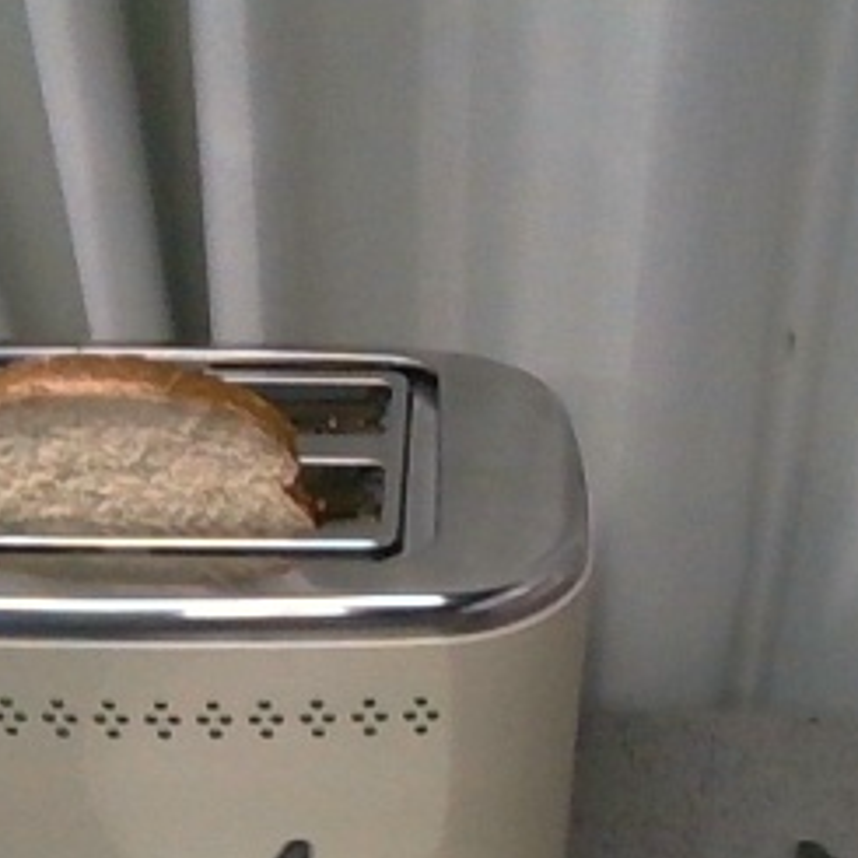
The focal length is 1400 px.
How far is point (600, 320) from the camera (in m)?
0.530
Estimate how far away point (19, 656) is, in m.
0.357
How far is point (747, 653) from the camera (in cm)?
63.8
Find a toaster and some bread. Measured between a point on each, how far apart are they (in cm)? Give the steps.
Toaster: at (29, 751), depth ≈ 37.3 cm
Bread: at (68, 446), depth ≈ 36.5 cm
Difference across the image ≈ 8.2 cm
Depth difference = 37.3 - 36.5 = 0.8 cm
Distance = √(difference across the image² + depth difference²) = √(8.2² + 0.8²) = 8.2 cm
